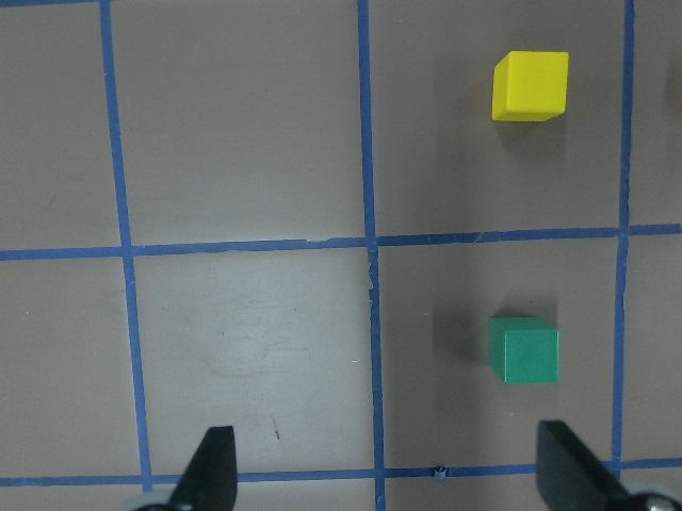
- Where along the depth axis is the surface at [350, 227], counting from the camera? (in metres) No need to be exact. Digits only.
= 0.48
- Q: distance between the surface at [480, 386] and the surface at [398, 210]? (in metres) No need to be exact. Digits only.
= 0.20
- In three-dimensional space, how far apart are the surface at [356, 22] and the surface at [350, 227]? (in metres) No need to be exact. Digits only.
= 0.19
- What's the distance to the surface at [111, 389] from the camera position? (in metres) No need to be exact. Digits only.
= 0.50
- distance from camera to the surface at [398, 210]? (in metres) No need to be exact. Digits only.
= 0.48
